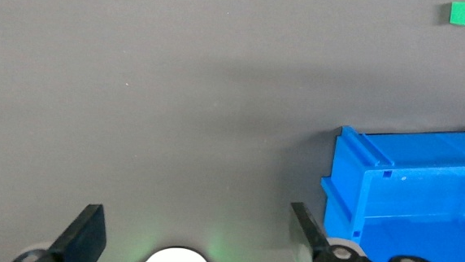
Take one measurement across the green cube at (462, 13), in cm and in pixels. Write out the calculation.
Physical size: about 3.6 cm
Endpoints: (462, 2), (462, 24)
Size in pixels = 24 - 2 = 22 px
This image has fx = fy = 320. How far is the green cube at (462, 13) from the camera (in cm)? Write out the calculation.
Distance from the camera = focal length * physical size / size in pixels = 320 * 3.6 / 22 = 52.4 cm
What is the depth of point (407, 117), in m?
0.60
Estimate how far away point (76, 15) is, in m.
0.51
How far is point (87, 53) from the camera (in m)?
0.53
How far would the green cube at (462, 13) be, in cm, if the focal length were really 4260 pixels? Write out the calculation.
Distance from the camera = focal length * physical size / size in pixels = 4260 * 3.6 / 22 = 697.1 cm
